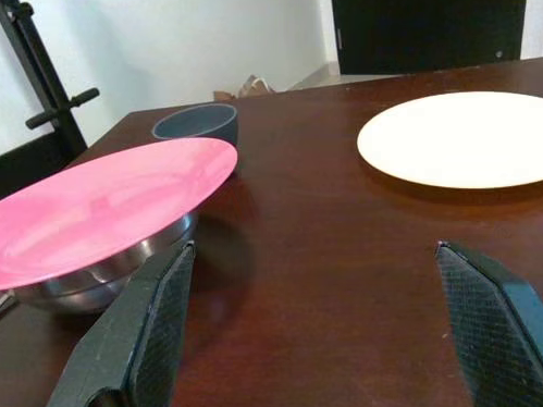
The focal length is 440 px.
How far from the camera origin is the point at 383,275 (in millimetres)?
299

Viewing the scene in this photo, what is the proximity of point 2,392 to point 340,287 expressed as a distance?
0.23 m

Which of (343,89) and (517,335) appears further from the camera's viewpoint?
(343,89)

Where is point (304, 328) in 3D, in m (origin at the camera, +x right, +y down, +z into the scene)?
(0.021, 0.078, 0.277)

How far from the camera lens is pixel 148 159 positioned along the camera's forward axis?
39.1 cm

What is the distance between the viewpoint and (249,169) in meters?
0.49

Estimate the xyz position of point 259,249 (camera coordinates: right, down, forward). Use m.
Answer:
(-0.010, 0.038, 0.358)

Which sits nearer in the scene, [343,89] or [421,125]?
[421,125]

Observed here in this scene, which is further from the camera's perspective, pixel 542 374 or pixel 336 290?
pixel 336 290

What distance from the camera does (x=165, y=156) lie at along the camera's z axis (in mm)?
386

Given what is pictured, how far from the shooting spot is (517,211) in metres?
0.33

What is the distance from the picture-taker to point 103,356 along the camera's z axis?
69mm

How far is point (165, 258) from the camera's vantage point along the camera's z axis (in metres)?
0.09

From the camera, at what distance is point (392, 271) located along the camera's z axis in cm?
30.1

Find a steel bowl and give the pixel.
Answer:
(127, 270)

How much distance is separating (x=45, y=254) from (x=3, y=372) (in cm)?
8.7

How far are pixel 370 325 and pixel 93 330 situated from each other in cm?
21.8

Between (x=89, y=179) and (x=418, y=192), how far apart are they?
0.29 meters
